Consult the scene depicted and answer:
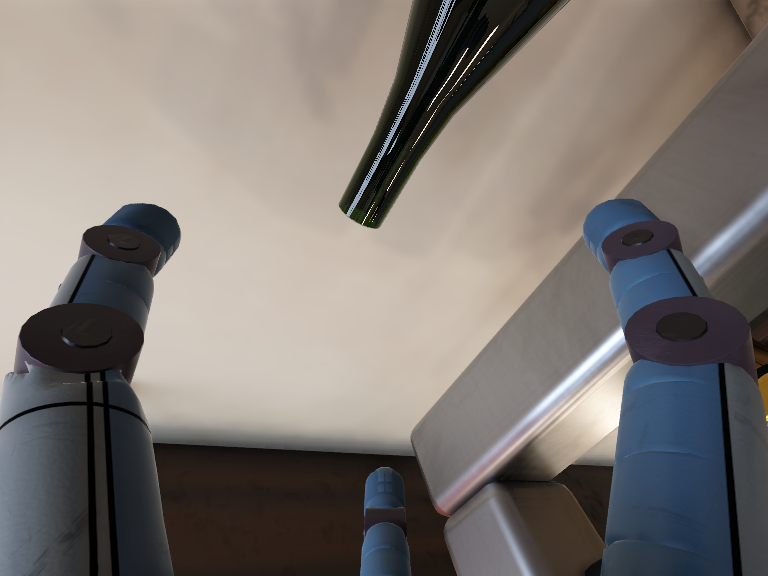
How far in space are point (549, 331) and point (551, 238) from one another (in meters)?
0.32

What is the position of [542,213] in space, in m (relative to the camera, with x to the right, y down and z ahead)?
(0.200, -0.094, 0.464)

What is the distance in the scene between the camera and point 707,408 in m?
0.05

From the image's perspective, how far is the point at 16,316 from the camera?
1.197 ft

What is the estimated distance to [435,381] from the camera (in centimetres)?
62.0

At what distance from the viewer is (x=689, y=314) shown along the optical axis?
0.07m

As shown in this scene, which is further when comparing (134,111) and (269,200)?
(269,200)

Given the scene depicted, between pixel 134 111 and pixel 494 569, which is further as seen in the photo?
pixel 134 111

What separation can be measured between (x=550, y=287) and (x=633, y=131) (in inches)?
13.10

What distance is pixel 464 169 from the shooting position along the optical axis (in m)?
0.40

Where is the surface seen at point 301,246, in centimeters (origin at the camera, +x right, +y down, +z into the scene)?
(-9.0, -4.5, 40.2)

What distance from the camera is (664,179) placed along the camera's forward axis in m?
0.18

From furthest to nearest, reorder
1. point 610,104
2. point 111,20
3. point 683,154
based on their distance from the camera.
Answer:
point 610,104 → point 111,20 → point 683,154

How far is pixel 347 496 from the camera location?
2.007 feet

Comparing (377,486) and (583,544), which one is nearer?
(377,486)

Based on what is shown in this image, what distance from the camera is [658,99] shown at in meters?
0.41

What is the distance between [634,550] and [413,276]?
0.43 meters

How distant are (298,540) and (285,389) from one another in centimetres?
21.2

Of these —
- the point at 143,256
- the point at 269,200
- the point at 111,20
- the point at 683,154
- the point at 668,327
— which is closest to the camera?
the point at 668,327

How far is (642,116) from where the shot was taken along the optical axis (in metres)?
0.42

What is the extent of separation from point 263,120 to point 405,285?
0.25 metres

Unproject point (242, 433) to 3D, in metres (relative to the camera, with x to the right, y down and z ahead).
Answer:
(-0.218, 0.225, 0.567)
